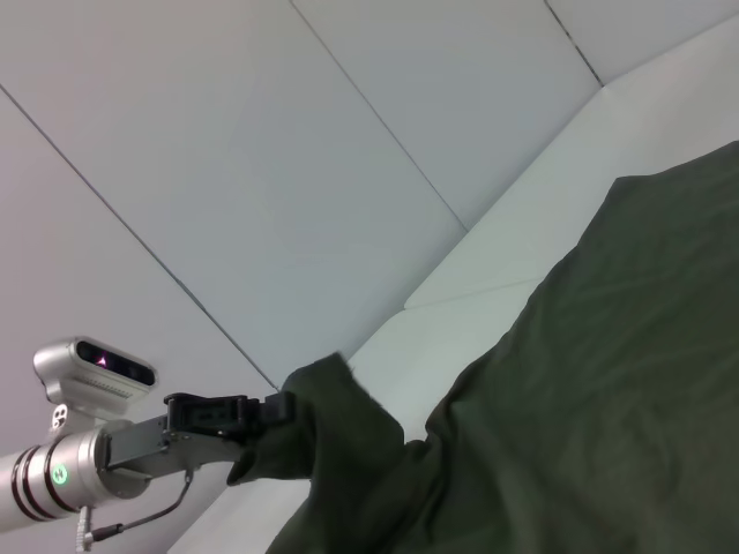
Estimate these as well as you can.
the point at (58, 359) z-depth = 51.0 cm
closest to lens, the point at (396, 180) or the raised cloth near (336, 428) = the raised cloth near (336, 428)
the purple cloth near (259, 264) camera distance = no purple cloth in view
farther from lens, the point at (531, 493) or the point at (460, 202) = the point at (460, 202)
